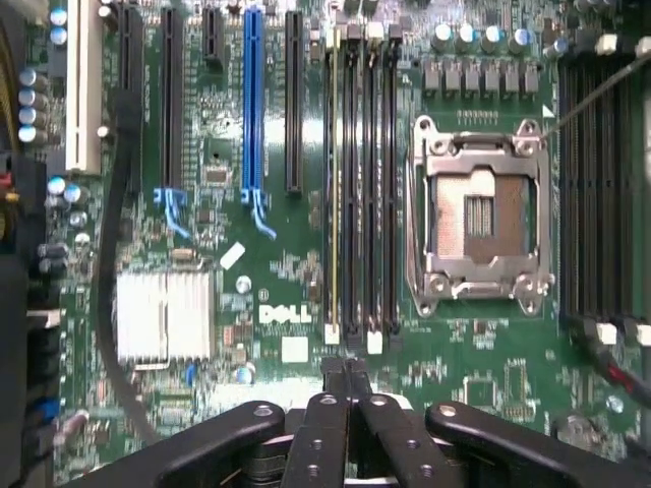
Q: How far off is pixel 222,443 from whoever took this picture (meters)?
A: It's 0.087 metres away.
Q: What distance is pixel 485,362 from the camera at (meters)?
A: 0.209 metres or so.
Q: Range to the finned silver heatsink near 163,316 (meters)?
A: Around 0.192 metres.
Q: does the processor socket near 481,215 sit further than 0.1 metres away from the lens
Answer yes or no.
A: yes
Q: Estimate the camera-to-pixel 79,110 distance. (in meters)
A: Somewhere near 0.187 metres.
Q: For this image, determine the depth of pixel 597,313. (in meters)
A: It's about 0.207 metres away.
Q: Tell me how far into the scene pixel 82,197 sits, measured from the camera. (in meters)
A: That's 0.197 metres.
